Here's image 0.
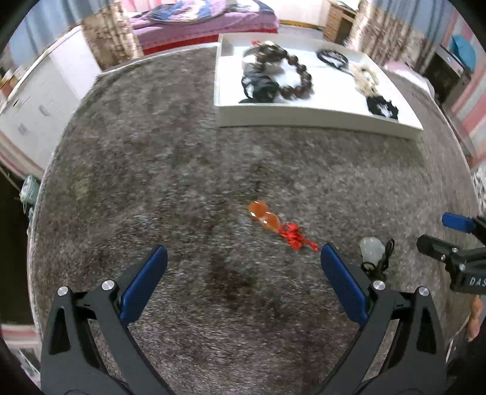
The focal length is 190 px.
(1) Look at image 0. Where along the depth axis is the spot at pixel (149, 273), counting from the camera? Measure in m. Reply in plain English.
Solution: About 0.084 m from the camera.
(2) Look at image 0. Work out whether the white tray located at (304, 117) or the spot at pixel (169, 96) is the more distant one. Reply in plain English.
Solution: The spot at pixel (169, 96) is more distant.
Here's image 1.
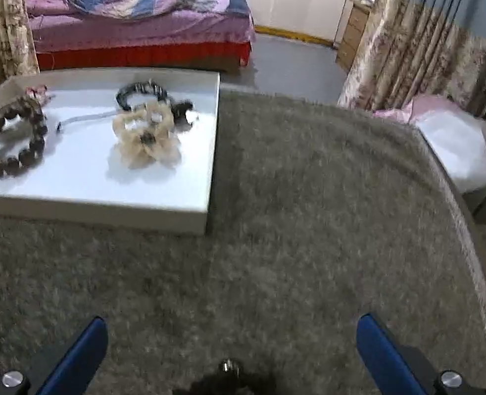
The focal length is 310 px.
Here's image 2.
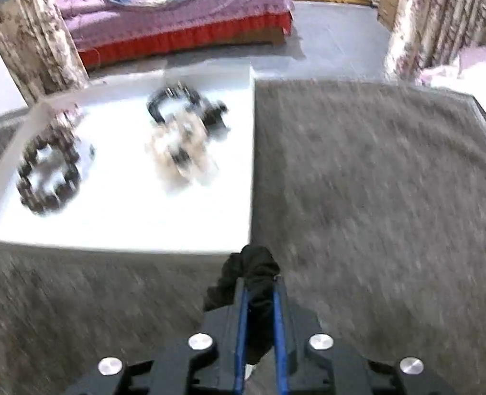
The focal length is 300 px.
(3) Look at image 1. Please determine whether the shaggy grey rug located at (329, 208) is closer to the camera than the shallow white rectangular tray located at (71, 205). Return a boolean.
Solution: false
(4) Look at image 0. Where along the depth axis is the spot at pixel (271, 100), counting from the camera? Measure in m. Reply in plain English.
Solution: Roughly 0.196 m from the viewpoint.
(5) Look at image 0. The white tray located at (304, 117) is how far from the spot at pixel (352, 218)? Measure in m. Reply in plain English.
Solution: Roughly 0.124 m in a straight line.
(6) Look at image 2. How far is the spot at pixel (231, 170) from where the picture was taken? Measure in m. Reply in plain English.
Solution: I'd estimate 0.287 m.
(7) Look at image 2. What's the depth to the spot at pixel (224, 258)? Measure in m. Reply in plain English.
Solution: Roughly 0.211 m from the viewpoint.
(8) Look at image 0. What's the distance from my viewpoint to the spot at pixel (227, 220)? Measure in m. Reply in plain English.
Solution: The depth is 0.167 m.
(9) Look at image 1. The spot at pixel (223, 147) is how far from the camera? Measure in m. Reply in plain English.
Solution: It's about 0.342 m away.
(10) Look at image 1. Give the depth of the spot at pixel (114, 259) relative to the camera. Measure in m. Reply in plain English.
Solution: About 0.226 m.
